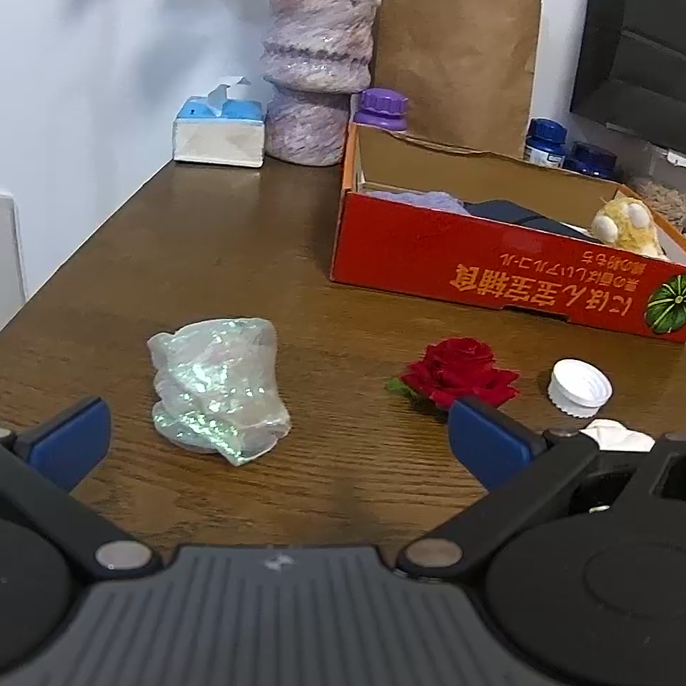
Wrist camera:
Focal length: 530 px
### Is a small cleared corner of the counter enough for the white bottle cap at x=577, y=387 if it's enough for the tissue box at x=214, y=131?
yes

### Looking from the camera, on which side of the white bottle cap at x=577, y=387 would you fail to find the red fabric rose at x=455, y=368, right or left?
right

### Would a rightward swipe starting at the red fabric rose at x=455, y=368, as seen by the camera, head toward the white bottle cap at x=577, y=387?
yes

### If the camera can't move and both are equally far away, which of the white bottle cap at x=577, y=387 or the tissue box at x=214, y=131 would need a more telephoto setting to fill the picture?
the white bottle cap

